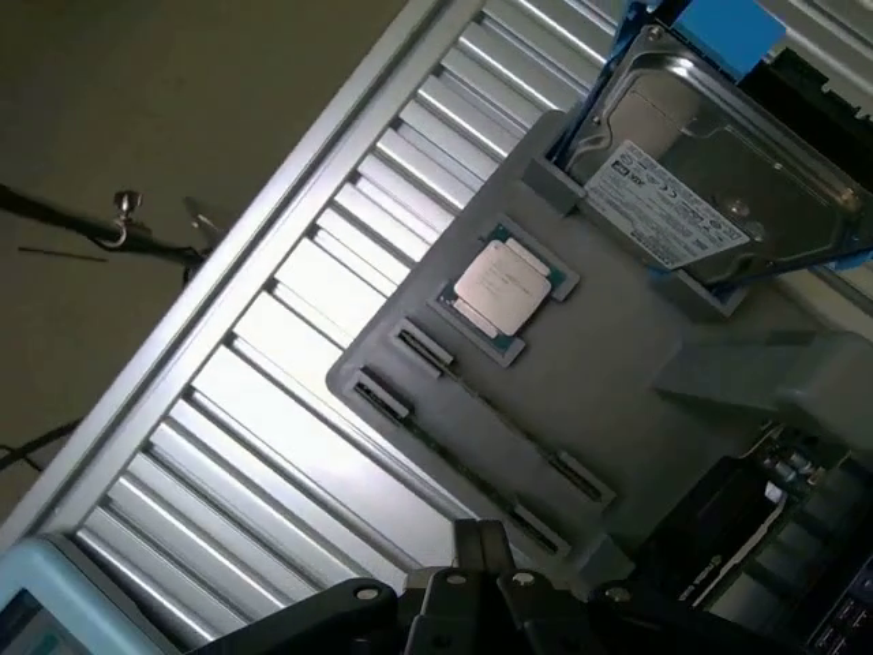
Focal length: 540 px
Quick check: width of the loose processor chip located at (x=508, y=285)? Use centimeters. About 4.2 cm
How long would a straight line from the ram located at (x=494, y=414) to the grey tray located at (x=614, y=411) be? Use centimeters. About 6.9 cm
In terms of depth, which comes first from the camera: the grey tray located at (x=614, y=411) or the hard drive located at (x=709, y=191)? The hard drive
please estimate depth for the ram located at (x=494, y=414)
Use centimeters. About 28.9 cm
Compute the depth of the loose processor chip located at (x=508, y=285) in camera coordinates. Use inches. About 11.4 in
